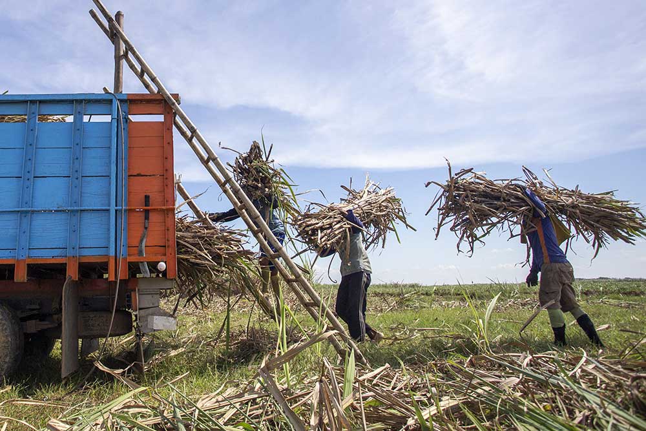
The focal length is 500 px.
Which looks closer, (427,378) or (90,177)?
(427,378)

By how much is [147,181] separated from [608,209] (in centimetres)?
524

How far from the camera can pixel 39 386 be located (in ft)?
15.0

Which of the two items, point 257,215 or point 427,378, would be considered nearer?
point 427,378

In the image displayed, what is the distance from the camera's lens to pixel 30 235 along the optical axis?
4438mm

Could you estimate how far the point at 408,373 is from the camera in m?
2.91

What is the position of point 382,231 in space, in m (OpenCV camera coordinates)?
(0.72, 0.20, 6.06)

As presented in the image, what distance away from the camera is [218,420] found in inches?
87.0

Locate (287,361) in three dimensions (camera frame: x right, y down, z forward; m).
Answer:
(-0.16, 0.66, 2.25)

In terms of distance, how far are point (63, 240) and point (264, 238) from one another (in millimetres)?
1882

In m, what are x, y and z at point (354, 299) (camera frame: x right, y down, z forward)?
(0.37, 0.96, 5.70)

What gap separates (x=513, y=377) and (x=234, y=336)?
13.5 feet

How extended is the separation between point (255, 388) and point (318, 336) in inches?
19.9

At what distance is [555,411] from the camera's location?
6.37ft

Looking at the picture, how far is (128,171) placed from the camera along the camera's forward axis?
462 cm

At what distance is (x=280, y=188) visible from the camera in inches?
218

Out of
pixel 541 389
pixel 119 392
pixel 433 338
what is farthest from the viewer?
pixel 433 338

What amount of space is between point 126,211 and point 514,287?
9.72 meters

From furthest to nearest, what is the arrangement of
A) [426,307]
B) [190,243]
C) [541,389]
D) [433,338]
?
[426,307] → [433,338] → [190,243] → [541,389]

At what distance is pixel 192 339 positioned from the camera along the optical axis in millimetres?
5965

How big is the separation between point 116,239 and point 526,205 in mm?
4376

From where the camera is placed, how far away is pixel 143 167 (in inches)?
183

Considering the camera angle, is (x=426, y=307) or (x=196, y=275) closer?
(x=196, y=275)
